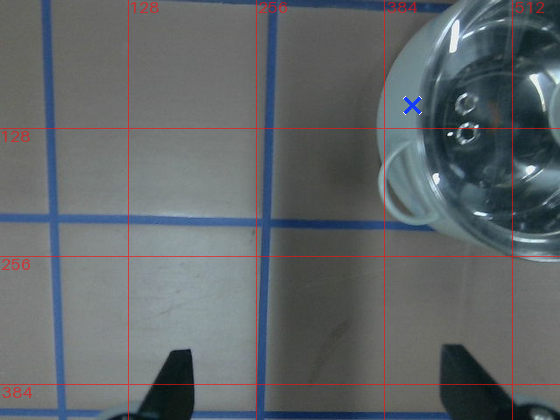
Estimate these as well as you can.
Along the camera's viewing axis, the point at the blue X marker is 331mm out.
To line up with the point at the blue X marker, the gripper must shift right.
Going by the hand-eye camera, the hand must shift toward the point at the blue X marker up.
